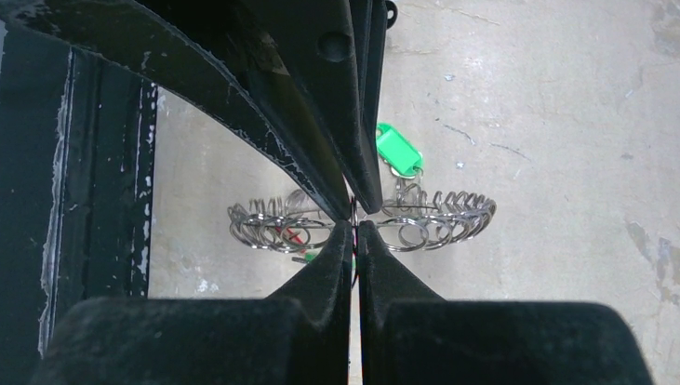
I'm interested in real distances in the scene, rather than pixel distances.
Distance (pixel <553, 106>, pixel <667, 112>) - 3.8in
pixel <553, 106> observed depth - 12.3in
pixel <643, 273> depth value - 11.7in
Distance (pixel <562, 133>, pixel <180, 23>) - 12.2in
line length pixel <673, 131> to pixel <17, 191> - 19.7in
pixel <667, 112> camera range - 12.3in
